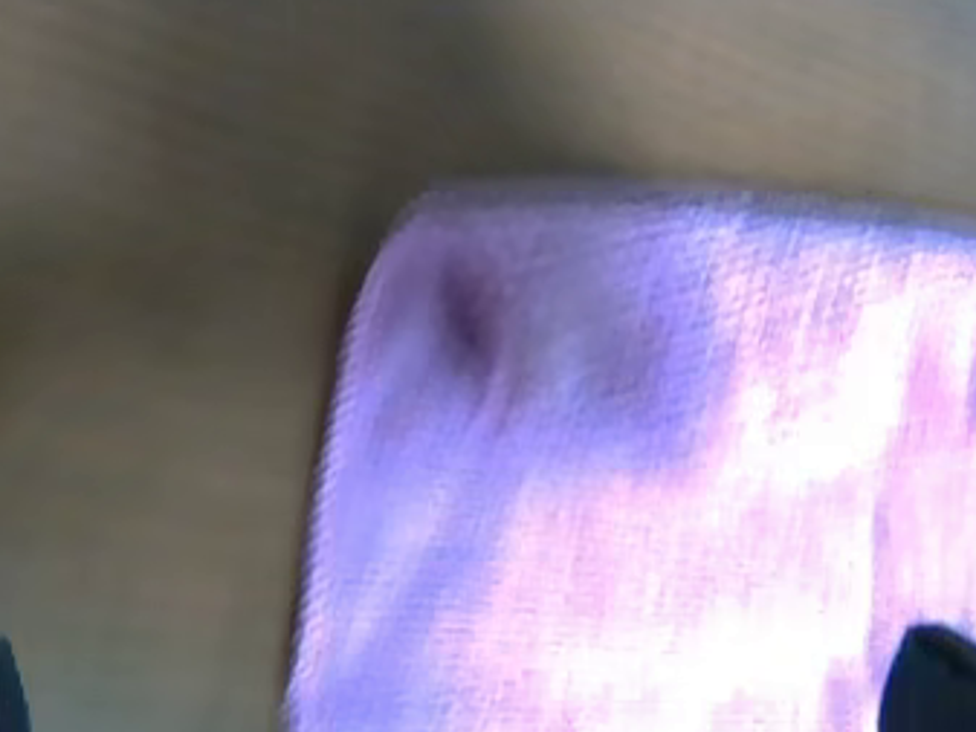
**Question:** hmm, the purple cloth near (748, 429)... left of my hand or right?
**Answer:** Right, judging by the image.

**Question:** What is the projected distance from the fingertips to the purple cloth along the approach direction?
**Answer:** About 11.6 cm along the axis.

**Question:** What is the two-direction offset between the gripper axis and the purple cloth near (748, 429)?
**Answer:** The gripper should go 7.2 cm right and 4.2 cm down.

